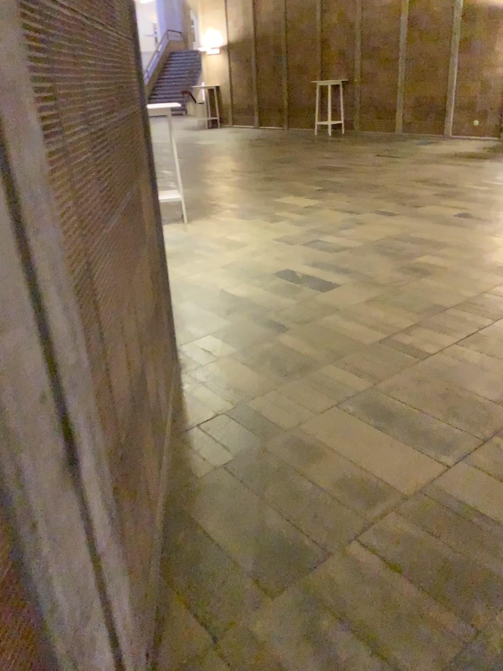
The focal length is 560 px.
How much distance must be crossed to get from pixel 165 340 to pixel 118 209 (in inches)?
27.7

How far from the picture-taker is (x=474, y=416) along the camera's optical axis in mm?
2447

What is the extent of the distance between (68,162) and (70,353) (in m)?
0.40

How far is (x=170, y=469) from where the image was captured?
223 cm

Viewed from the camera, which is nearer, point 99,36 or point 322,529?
point 99,36

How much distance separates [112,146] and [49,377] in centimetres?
107

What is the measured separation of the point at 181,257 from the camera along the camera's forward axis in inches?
190

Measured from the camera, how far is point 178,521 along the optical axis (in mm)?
1958

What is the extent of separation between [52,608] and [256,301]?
301 cm

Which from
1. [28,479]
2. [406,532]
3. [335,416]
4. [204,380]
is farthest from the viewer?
[204,380]

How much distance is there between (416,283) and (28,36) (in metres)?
3.42

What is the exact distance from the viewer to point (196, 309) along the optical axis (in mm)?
3730

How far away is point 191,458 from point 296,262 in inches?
99.8

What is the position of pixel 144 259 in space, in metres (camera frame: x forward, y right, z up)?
(2.18, -0.42, 0.27)

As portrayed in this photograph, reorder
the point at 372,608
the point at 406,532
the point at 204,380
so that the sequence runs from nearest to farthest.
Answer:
the point at 372,608
the point at 406,532
the point at 204,380

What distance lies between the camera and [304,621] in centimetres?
158

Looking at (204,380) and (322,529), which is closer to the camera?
(322,529)

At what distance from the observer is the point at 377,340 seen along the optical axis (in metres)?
3.19

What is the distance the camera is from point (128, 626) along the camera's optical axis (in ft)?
4.10

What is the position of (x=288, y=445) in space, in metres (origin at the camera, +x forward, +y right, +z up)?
(2.34, 0.16, -0.49)

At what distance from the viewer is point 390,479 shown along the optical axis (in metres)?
2.11

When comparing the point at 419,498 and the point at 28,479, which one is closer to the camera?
the point at 28,479

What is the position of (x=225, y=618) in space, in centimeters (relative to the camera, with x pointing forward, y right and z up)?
(159, -7, -83)
